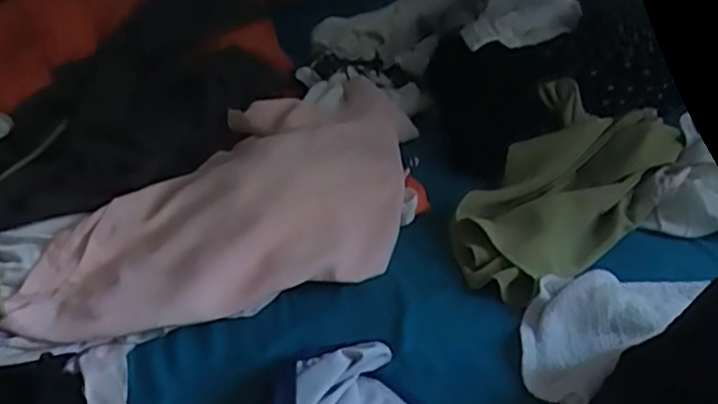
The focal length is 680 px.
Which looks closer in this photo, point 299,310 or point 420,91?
point 299,310

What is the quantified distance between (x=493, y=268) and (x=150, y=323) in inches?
13.77

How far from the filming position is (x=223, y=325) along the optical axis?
25.36 inches

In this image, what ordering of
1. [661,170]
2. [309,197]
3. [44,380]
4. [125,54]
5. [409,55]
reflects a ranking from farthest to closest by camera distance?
[409,55] > [125,54] > [661,170] > [309,197] > [44,380]

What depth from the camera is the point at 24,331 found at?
589 mm

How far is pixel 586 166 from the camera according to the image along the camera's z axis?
2.766 ft

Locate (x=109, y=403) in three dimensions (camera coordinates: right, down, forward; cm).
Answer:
(-20.7, 16.7, 56.7)

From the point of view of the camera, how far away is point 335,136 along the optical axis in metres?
0.82

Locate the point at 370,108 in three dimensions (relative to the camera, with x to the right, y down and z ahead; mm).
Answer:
(15, -127, 927)

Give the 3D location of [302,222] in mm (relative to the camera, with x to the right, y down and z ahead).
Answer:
(-56, 20, 687)

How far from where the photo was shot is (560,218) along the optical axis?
782mm

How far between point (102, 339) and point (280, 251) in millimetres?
178

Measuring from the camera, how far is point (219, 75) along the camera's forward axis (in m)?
1.00

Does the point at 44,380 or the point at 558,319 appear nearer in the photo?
the point at 44,380

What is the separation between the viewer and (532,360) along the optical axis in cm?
62.8

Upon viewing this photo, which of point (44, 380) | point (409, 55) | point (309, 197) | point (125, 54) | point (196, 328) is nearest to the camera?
point (44, 380)

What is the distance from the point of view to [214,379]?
604 mm

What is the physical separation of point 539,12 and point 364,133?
1.180 ft

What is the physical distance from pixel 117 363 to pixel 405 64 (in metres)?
0.67

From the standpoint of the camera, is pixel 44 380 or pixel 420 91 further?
pixel 420 91

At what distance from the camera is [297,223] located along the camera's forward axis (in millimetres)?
684

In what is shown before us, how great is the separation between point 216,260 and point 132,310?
86 mm

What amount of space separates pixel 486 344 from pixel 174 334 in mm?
292
